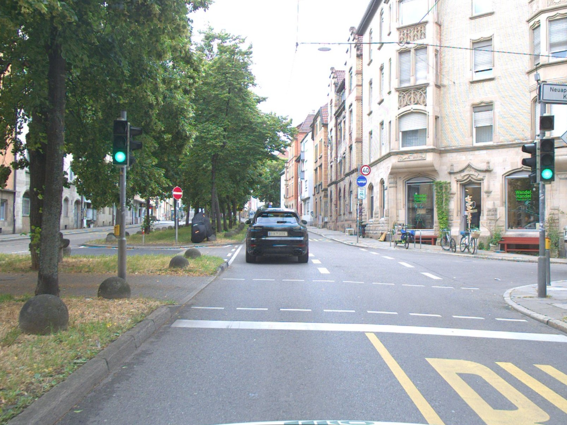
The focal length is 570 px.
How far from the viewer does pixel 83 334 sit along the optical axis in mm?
5951

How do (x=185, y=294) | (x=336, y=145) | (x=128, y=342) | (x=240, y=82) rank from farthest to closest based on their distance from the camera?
(x=336, y=145) → (x=240, y=82) → (x=185, y=294) → (x=128, y=342)

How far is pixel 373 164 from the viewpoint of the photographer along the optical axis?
37774 millimetres

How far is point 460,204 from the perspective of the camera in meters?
30.9

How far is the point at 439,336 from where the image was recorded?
7397mm

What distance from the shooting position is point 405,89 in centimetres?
3188

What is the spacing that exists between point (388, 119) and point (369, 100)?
21.0 feet

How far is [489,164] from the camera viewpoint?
29.7 m

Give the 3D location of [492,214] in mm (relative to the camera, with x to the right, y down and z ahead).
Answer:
(10907, 86, 29588)

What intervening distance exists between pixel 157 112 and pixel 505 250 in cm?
2163

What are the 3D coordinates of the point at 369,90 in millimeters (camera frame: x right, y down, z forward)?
(5981, -8110, 39560)

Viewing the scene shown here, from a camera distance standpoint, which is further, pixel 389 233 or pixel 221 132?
pixel 389 233

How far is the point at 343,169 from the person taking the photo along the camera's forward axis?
52898 millimetres

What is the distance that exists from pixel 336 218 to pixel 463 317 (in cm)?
4736

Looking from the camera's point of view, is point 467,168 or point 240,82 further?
point 467,168

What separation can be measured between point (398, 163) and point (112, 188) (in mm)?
20385

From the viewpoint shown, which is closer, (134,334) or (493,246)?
(134,334)

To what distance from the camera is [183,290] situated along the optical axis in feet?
35.7

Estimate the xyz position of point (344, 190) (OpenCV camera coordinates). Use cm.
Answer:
(562, -192, 5240)

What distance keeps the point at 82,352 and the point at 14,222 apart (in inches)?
1568

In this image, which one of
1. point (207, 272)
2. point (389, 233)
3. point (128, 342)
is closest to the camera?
point (128, 342)

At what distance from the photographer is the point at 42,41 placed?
25.5 feet

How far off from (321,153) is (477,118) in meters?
37.7
